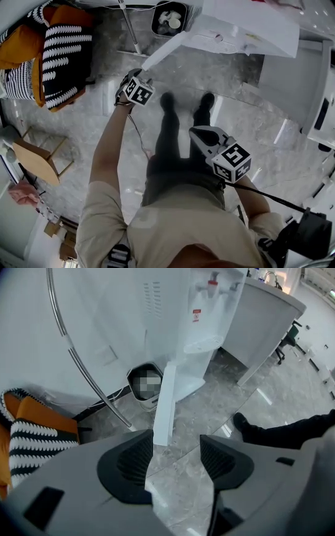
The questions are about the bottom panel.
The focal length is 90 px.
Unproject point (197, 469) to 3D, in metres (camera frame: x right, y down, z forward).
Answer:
(0.180, 0.431, 0.508)

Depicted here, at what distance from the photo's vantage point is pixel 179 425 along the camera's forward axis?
629 mm

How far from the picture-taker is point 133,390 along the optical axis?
1.667 feet

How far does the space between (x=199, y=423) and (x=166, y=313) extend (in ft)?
2.05

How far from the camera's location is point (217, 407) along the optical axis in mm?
653

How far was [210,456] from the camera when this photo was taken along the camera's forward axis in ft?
0.25

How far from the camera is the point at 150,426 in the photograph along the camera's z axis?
0.64 meters

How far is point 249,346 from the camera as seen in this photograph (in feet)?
1.48

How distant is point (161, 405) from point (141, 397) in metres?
0.27

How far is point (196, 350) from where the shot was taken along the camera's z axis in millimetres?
291

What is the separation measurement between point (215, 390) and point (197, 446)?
0.47 metres

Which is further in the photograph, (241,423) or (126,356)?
(241,423)

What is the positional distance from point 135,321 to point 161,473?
843 millimetres

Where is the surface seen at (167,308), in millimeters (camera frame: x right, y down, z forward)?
(-7, -247, 174)

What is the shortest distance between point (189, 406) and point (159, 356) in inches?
16.38

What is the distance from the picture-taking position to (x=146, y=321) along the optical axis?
32.8cm

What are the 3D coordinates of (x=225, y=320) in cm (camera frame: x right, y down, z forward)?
(23.3, -33.3, 24.5)

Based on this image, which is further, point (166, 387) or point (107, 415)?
point (107, 415)

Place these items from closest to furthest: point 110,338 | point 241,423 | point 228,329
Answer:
point 228,329 → point 110,338 → point 241,423

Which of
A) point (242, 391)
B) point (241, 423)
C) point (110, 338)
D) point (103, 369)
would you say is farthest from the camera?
point (242, 391)

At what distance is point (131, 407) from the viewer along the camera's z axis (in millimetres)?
704

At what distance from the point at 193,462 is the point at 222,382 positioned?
68.8 centimetres

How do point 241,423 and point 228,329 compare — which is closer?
point 228,329
